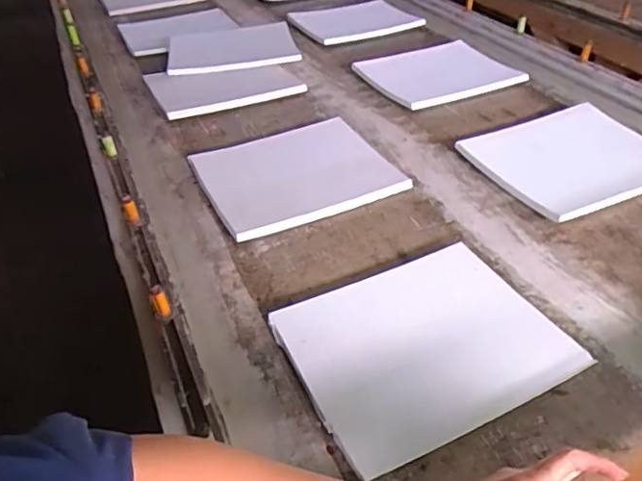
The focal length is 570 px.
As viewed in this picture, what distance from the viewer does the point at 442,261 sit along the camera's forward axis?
685mm

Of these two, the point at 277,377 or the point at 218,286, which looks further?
the point at 218,286

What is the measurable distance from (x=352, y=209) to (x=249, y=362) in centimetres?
29.1

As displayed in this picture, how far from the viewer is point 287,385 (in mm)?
573

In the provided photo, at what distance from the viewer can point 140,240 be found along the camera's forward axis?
73.4 cm

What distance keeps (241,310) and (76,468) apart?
1.209ft

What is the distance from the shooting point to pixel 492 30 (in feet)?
4.229

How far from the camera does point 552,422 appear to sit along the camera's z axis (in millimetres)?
522

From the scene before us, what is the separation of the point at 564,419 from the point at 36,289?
1517 millimetres

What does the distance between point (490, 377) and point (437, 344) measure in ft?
0.190

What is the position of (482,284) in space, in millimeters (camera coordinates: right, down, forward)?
(184, 50, 646)

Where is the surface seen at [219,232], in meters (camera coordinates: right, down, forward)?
(-0.137, -0.011, 0.778)

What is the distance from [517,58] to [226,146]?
27.26 inches

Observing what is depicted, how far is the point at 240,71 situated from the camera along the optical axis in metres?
1.144

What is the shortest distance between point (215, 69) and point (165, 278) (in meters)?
0.597

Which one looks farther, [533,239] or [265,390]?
[533,239]

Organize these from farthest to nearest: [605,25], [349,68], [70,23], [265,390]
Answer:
1. [605,25]
2. [70,23]
3. [349,68]
4. [265,390]

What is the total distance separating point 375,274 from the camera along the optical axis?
0.677 m

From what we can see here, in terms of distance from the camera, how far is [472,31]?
1.300 m

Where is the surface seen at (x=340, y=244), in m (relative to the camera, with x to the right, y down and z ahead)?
(0.025, 0.006, 0.746)

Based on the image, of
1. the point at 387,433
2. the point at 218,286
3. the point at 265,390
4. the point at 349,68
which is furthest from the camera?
the point at 349,68

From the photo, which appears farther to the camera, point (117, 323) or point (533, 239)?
point (117, 323)

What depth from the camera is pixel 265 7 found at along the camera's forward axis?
5.103ft
